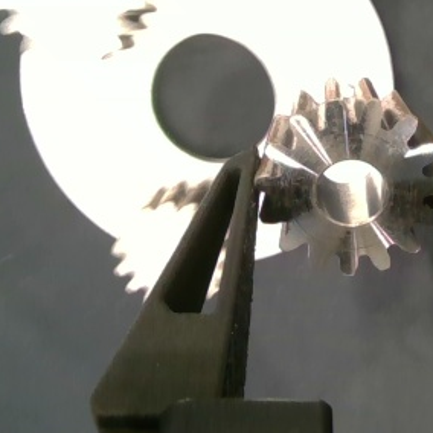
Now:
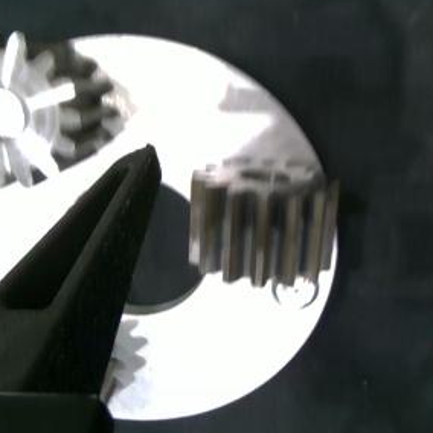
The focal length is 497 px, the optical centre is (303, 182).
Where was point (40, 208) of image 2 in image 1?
[120, 94]
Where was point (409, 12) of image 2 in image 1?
out of view
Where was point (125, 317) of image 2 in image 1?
[216, 174]
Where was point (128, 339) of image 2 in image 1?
hidden
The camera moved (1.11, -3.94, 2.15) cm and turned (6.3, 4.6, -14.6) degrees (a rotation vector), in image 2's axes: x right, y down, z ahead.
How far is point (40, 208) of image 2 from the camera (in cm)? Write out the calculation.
Same point in image 1: (120, 94)
Lens distortion: small
Corrected for the turn = (120, 94) rotated by (-6.3, -4.6, 14.6) degrees = (99, 98)
Disparity in y = 98 - 208 = -110 px
Pixels from centre = 98 - 182 = -84 px
Depth = (focal length · move down - pixels from centre · move ahead) / disparity = (497 · (-3.94) - (-84) · 2.15) / (-110) = (-1958.18 - (-180.6)) / (-110) = -1777.58 / (-110) = 16.2 cm
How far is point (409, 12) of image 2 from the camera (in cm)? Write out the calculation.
Same point in image 1: out of view, so can't triangulate
Depth by eye ≈ 16.1 cm
